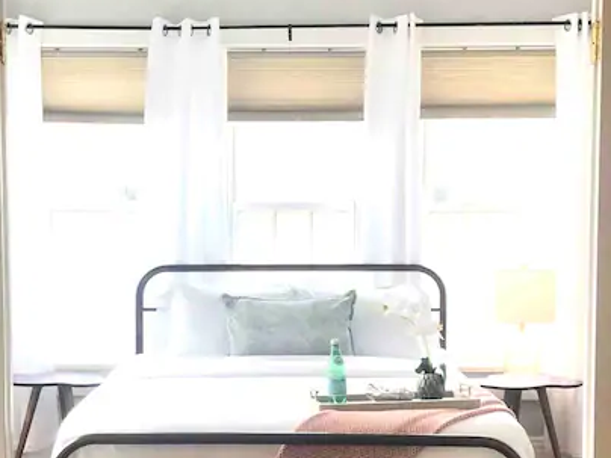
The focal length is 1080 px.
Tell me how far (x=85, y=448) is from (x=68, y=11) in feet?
10.2

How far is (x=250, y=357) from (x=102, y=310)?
121 centimetres

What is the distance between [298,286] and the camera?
18.9ft

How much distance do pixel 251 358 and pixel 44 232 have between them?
59.6 inches

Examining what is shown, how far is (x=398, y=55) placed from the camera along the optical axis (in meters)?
5.83

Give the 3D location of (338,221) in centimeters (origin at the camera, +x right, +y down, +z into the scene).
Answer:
(18, -4, 601)

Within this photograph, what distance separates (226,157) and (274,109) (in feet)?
1.23

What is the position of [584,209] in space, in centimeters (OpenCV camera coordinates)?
(142, -10, 564)

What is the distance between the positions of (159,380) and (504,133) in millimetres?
2464

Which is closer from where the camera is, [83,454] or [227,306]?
[83,454]

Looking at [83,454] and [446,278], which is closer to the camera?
[83,454]

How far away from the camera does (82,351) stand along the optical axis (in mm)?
5962

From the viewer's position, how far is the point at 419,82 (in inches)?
230

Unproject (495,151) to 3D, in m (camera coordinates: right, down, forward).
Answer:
(1.03, -0.41, 6.01)

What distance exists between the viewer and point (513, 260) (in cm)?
597

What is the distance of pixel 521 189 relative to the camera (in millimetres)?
5994

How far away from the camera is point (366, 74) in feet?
19.1

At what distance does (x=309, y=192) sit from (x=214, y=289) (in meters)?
0.81

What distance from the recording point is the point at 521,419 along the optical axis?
5820 millimetres

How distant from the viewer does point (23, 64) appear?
5.76 m
